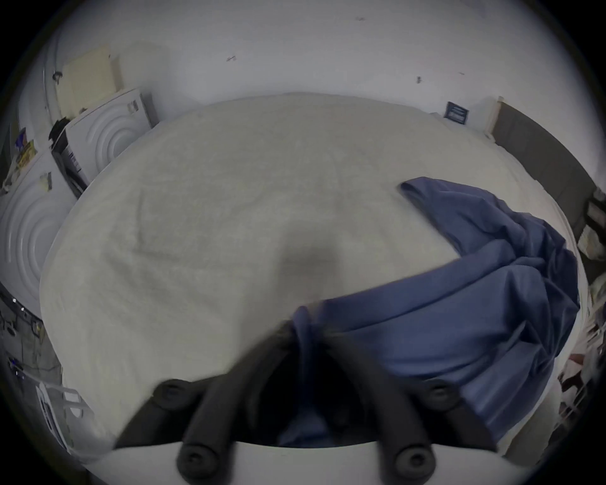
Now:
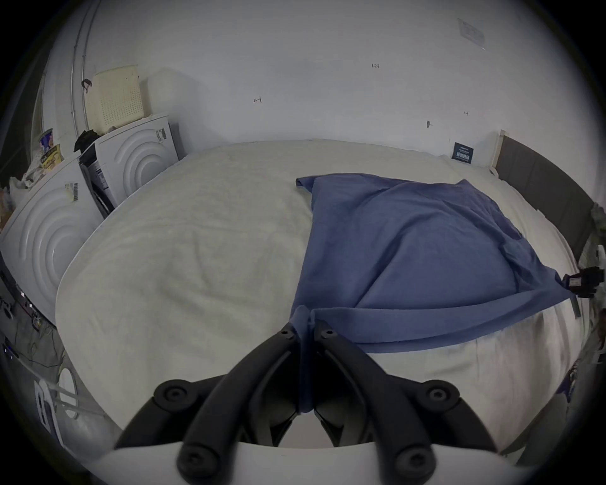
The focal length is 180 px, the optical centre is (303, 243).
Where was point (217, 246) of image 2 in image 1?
[159, 197]
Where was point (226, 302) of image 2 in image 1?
[153, 255]
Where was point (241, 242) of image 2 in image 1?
[182, 188]
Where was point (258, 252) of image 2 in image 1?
[195, 196]
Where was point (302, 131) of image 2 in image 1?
[279, 86]
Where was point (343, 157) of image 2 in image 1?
[318, 104]
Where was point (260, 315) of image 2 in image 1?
[181, 266]
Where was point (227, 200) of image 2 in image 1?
[181, 152]
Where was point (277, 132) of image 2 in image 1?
[253, 89]
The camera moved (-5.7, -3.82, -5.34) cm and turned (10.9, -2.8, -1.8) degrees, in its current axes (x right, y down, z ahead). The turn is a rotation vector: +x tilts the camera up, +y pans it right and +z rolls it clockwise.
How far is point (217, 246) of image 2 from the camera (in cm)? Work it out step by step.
Match in image 1: (159, 197)
Lens distortion: too large to triangulate
Depth ~ 27.6 cm
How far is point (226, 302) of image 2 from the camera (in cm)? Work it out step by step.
Match in image 1: (153, 255)
Lens distortion: too large to triangulate
Depth ~ 20.4 cm
